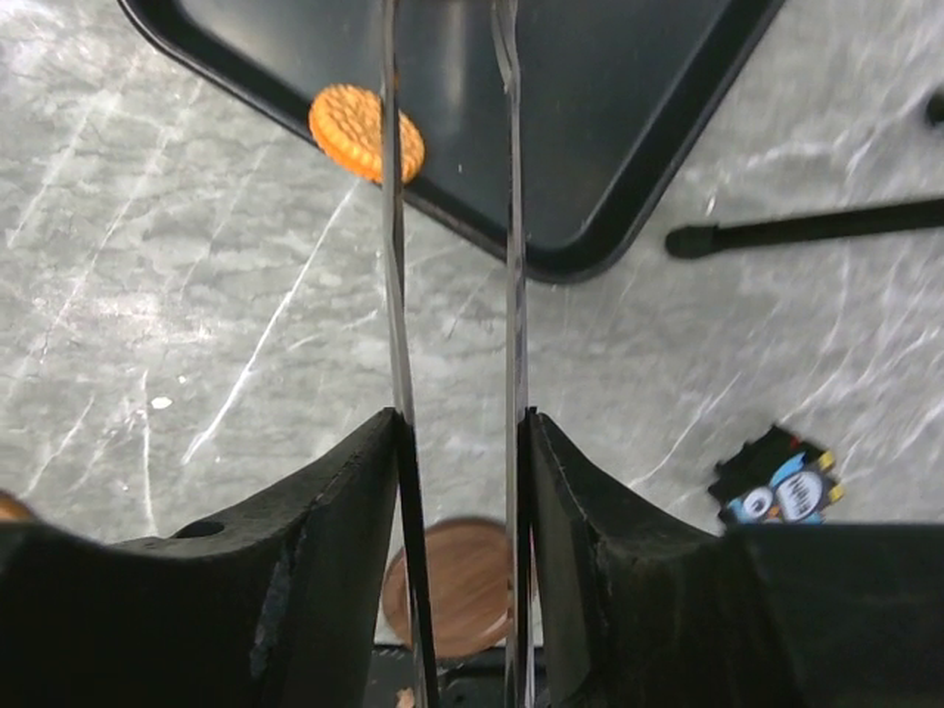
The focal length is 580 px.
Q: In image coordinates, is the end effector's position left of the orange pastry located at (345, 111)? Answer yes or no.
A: No
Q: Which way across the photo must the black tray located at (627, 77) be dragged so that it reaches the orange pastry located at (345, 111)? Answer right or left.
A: left
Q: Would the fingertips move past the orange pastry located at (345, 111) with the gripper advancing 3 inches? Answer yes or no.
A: No
